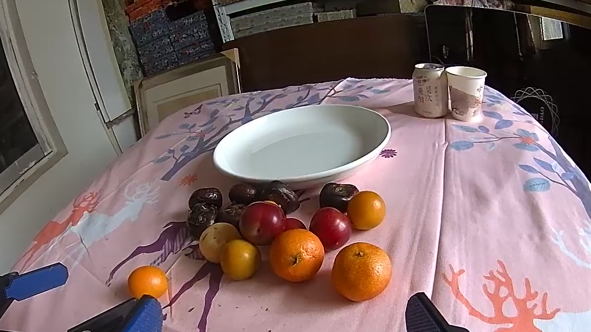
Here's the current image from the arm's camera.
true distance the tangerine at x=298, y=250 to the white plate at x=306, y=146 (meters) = 0.249
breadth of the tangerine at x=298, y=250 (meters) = 0.044
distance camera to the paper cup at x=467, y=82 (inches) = 15.1
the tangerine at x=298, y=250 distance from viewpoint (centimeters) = 23.8
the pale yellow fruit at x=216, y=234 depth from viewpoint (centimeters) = 28.7
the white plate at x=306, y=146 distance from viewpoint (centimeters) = 45.0
